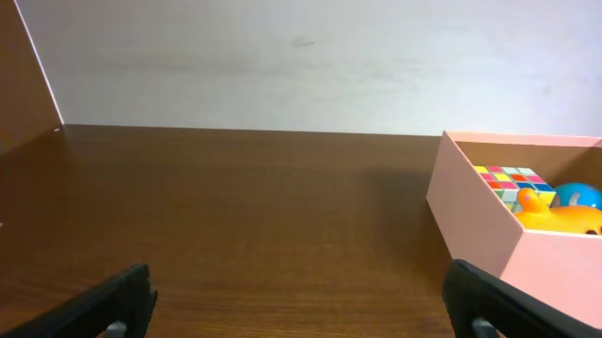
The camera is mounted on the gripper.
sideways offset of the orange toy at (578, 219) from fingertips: Right by 26.4 cm
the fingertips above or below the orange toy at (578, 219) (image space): Below
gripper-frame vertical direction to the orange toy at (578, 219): Down
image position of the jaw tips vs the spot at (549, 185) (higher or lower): Lower
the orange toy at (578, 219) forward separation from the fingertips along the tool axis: 16.8 cm
